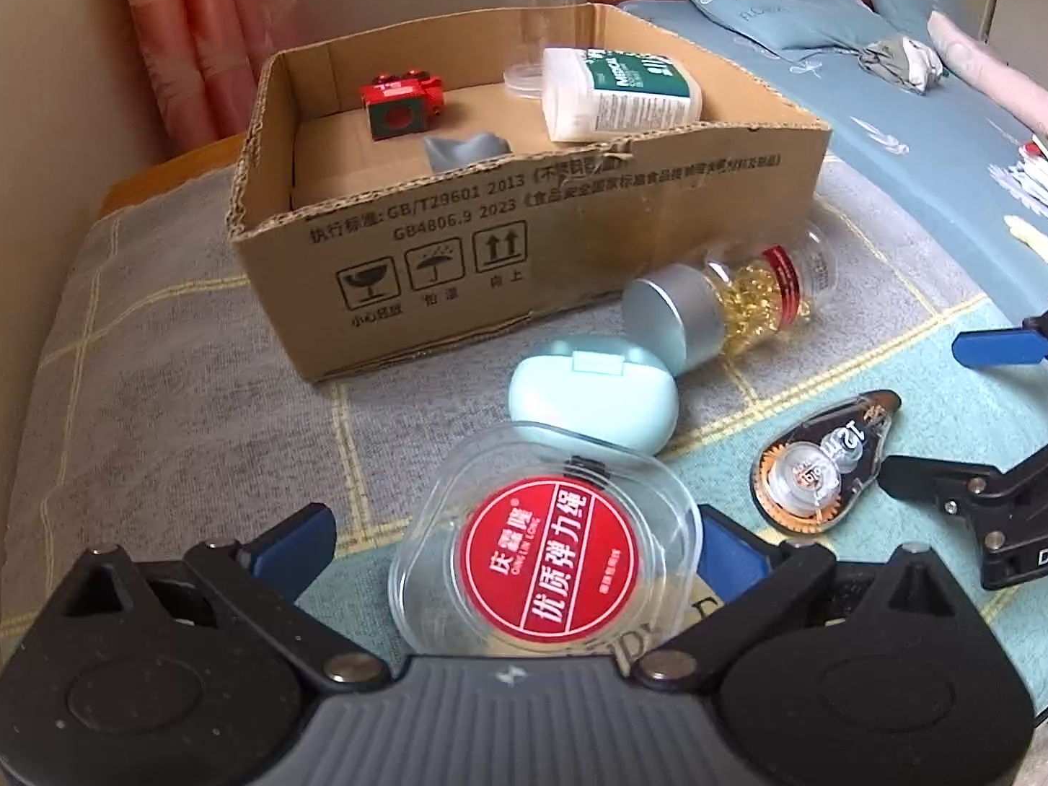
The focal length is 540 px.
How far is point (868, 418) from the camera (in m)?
0.17
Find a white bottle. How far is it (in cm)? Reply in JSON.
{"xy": [617, 91], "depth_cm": 24.8}
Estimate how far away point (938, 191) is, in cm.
51.7
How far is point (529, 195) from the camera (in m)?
0.17
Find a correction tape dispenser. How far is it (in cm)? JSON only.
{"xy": [823, 464], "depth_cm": 16.5}
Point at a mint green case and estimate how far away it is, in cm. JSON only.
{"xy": [592, 402], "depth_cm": 17.5}
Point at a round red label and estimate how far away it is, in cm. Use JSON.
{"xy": [542, 558], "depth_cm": 11.9}
